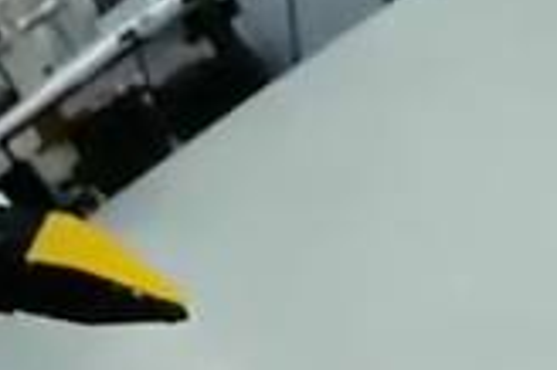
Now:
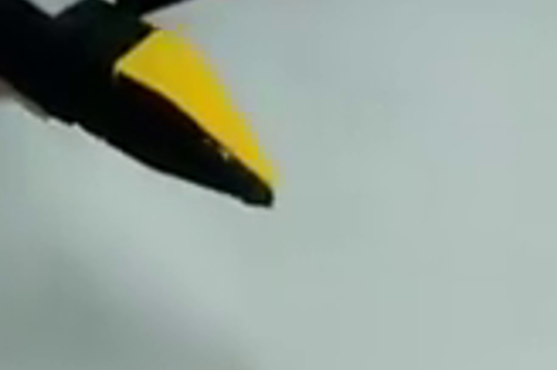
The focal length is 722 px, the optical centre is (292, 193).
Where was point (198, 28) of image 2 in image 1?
[177, 180]
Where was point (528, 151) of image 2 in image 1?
[508, 205]
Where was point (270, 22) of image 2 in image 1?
[242, 157]
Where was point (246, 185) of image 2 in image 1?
moved
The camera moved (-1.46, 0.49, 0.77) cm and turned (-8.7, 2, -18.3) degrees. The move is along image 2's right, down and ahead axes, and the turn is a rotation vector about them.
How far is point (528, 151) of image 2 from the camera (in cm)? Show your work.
Match in image 1: (508, 205)
Lens distortion: too large to triangulate
Depth by eye ≈ 26.4 cm
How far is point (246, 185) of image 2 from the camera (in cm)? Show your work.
Match in image 1: it moved, so can't triangulate
Depth by eye ≈ 16.7 cm
